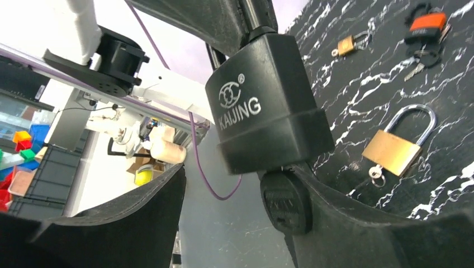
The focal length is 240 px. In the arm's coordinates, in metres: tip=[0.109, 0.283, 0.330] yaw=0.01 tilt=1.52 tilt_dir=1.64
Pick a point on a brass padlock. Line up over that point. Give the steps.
Brass padlock: at (389, 151)
Spot straight below the gripper: (411, 237)
Error right in the image ≈ 0.022 m (as if seen from straight overhead; perspective puts the point's pixel left of the landing spot)
Error up in the image ≈ 0.118 m
Image right, in the arm's axes = (cos(yaw), sin(yaw)) = (cos(0.01), sin(0.01)) = (1.000, 0.010)
Image up, in the arm's axes = (-sin(yaw), cos(yaw)) = (-0.010, 1.000)
Move = error right × image right + error up × image up = 0.022 × (1.000, 0.010) + 0.118 × (-0.010, 1.000) = (0.021, 0.118) m
Target = tip + move = (0.109, 0.283) + (0.021, 0.118) = (0.130, 0.401) m
Distance to move = √(0.021² + 0.118²) = 0.120 m
Already lined up (within 0.02 m)? 0.120 ≥ 0.02, so no
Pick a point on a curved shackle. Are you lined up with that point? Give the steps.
Curved shackle: at (422, 107)
Spot straight below the gripper: (411, 237)
Error right in the image ≈ 0.085 m
Error up in the image ≈ 0.168 m
Image right, in the arm's axes = (cos(yaw), sin(yaw)) = (cos(0.01), sin(0.01)) = (1.000, 0.010)
Image up, in the arm's axes = (-sin(yaw), cos(yaw)) = (-0.010, 1.000)
Move = error right × image right + error up × image up = 0.085 × (1.000, 0.010) + 0.168 × (-0.010, 1.000) = (0.083, 0.169) m
Target = tip + move = (0.109, 0.283) + (0.083, 0.169) = (0.192, 0.452) m
Distance to move = √(0.083² + 0.169²) = 0.188 m
Lined up (within 0.02 m)? 0.188 ≥ 0.02, so no
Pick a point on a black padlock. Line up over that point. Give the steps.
Black padlock: at (274, 131)
Spot straight below the gripper: (411, 237)
Error right in the image ≈ 0.060 m (as if seen from straight overhead; perspective puts the point's pixel left of the landing spot)
Error up in the image ≈ -0.020 m (as if seen from straight overhead; perspective puts the point's pixel above the landing spot)
Image right, in the arm's axes = (cos(yaw), sin(yaw)) = (cos(0.01), sin(0.01)) = (1.000, 0.010)
Image up, in the arm's axes = (-sin(yaw), cos(yaw)) = (-0.010, 1.000)
Move = error right × image right + error up × image up = 0.060 × (1.000, 0.010) + (-0.020) × (-0.010, 1.000) = (0.060, -0.019) m
Target = tip + move = (0.109, 0.283) + (0.060, -0.019) = (0.169, 0.264) m
Distance to move = √(0.060² + (-0.019)²) = 0.063 m
Already lined up (within 0.02 m)? 0.063 ≥ 0.02, so no
